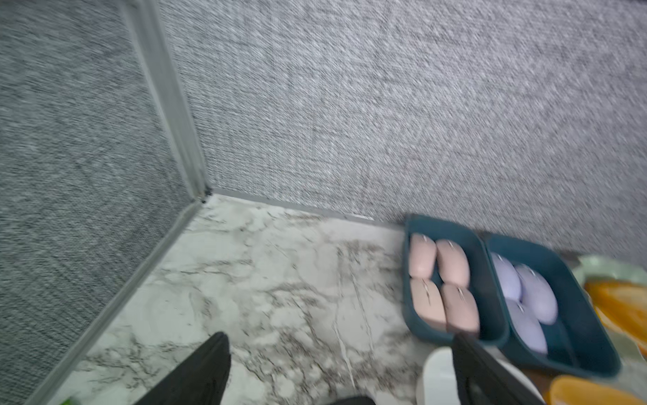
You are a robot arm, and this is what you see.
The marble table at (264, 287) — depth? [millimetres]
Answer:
431 mm.
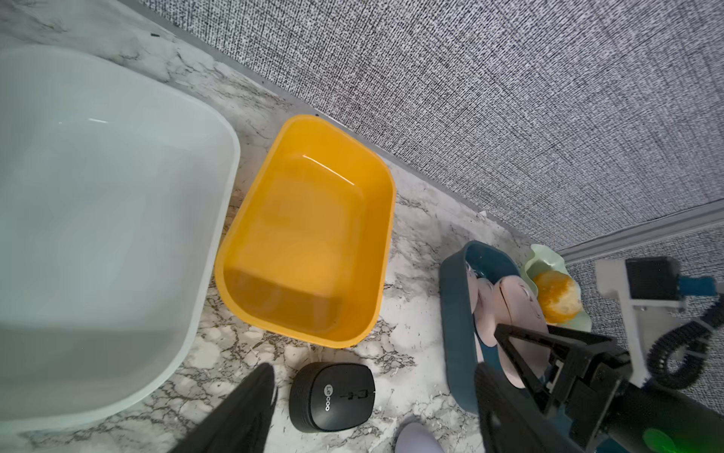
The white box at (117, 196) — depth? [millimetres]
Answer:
232 mm.
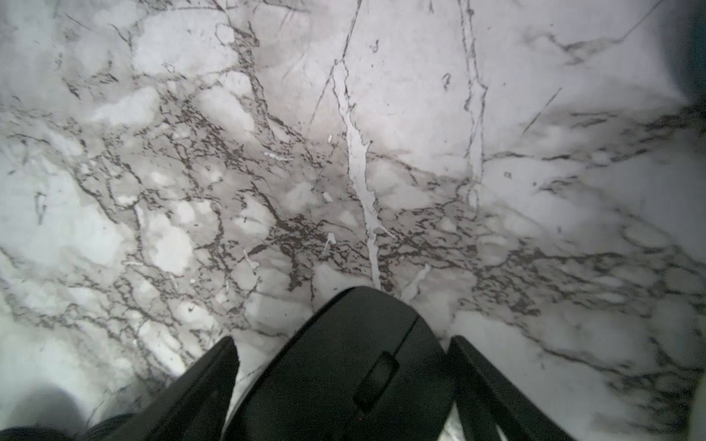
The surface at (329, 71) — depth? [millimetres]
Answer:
116 mm.
